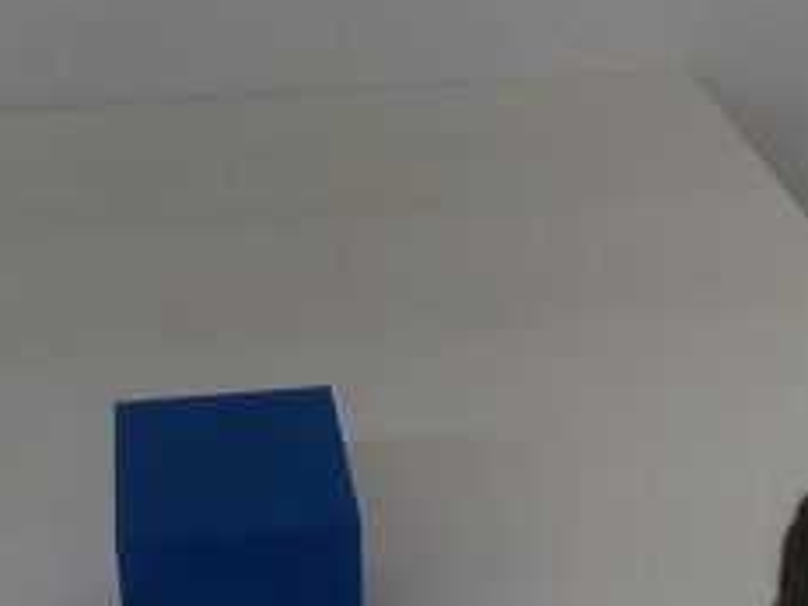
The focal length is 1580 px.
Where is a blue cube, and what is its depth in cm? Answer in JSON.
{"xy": [236, 495], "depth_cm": 32.4}
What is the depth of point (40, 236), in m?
0.558
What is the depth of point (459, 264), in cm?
51.8
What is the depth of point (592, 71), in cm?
65.9
